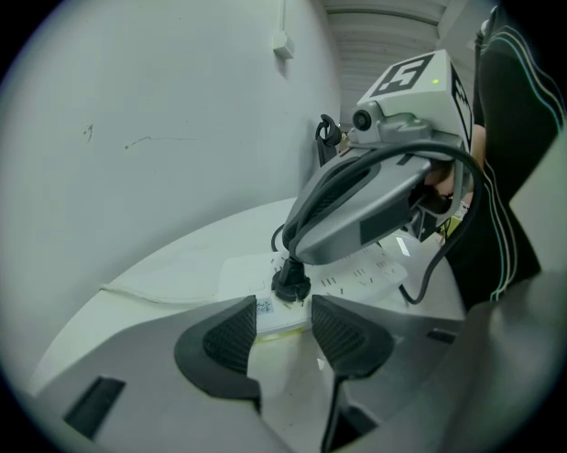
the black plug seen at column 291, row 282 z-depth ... 11.1 cm
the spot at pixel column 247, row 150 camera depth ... 37.9 cm
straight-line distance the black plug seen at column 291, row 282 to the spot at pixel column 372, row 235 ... 7.2 cm
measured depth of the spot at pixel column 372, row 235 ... 7.5 cm
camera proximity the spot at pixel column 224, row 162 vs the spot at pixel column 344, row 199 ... the spot at pixel column 344, row 199
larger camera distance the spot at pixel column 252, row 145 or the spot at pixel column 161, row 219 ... the spot at pixel column 252, row 145
